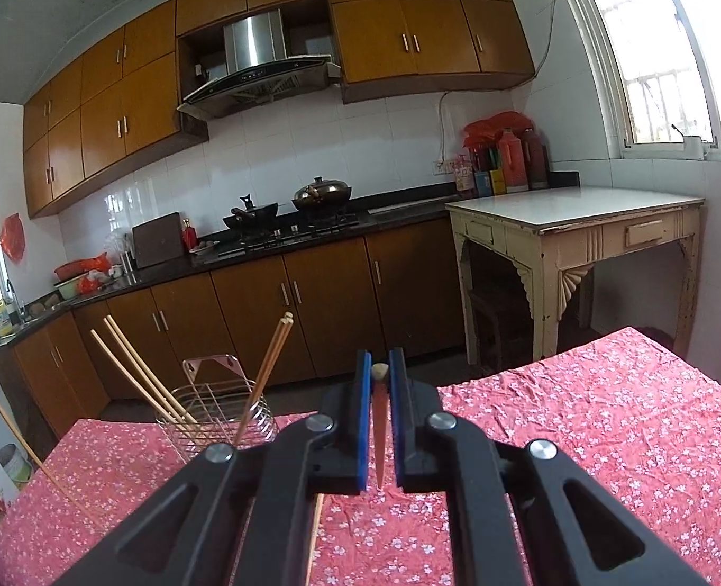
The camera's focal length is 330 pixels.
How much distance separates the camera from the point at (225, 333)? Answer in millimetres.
about 1514 mm

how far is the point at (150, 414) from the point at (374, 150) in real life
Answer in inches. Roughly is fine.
about 82 in

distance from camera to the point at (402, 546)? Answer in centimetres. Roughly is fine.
about 25 cm

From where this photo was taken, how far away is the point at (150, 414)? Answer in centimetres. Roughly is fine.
about 153 cm

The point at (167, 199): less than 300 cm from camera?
yep

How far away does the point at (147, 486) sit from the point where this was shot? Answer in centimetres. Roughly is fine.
about 34 cm

